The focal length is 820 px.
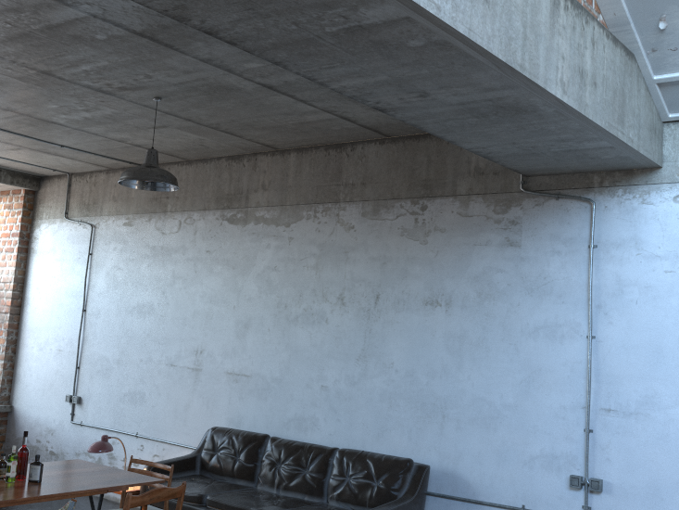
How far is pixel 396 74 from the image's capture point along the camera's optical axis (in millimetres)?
4368

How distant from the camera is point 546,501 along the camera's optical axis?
6400 millimetres

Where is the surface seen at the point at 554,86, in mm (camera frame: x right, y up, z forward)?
(1200, 939, 4545)

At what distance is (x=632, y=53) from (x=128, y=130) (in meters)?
4.82

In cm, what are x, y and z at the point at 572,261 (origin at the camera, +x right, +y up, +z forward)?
(184, -5, 648)

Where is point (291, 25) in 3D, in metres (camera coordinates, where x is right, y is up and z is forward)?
(-0.22, 1.06, 3.76)

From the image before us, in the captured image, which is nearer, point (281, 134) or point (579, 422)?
point (579, 422)

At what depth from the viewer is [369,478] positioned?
6.91 m

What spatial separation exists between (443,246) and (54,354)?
18.9 ft

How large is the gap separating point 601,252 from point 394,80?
2717 millimetres

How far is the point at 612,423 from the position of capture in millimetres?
6154

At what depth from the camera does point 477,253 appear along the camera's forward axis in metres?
7.00

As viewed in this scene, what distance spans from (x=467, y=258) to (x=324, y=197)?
1735 millimetres

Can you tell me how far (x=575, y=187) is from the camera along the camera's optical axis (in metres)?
6.53

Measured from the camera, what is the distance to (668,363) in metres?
5.96

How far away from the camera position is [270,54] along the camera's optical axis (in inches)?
164

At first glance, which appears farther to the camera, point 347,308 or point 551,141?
point 347,308

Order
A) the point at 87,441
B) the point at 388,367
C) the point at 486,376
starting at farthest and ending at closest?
the point at 87,441 → the point at 388,367 → the point at 486,376

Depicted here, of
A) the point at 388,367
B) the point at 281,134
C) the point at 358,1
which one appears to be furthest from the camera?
the point at 281,134

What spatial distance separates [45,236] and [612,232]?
7604mm

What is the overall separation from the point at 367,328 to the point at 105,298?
155 inches

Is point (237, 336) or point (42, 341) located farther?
point (42, 341)

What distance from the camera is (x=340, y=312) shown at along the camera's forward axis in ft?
25.6
